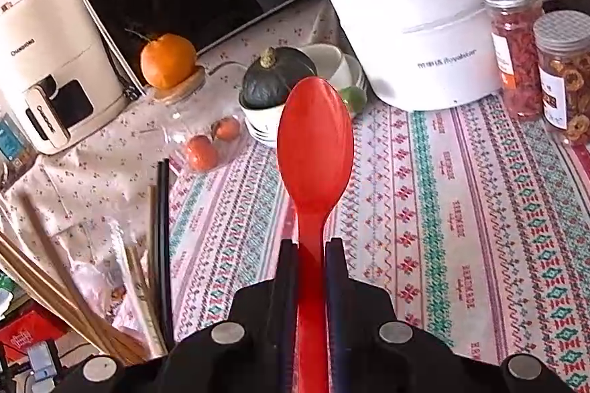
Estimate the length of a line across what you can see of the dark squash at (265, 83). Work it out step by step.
Real size ≈ 10.1 cm
Edge pixels: (242, 105), (301, 51)
Size in pixels = sqrt((301 - 242)^2 + (105 - 51)^2) = 80 px
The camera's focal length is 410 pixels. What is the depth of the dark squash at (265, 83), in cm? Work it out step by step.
Depth = focal length * real size / size in pixels = 410 * 10.1 / 80 = 51.8 cm
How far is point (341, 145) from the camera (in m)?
0.130
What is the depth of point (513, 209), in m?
0.324
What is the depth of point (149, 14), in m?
0.586
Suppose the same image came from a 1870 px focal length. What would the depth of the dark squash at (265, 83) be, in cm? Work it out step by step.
Depth = focal length * real size / size in pixels = 1870 * 10.1 / 80 = 236.1 cm
